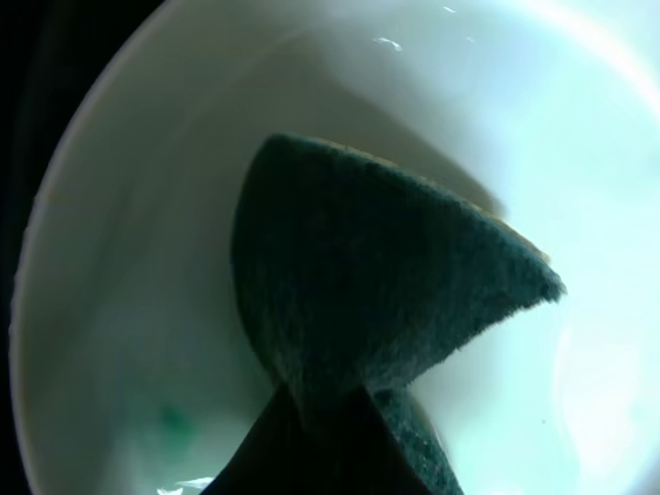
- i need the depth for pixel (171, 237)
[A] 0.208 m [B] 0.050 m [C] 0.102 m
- C
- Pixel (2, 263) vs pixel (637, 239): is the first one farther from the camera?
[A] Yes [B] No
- B
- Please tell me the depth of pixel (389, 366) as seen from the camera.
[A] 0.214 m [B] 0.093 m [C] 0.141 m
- B
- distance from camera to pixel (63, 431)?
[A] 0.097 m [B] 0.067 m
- A
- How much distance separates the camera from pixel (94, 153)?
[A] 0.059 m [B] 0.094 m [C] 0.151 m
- B
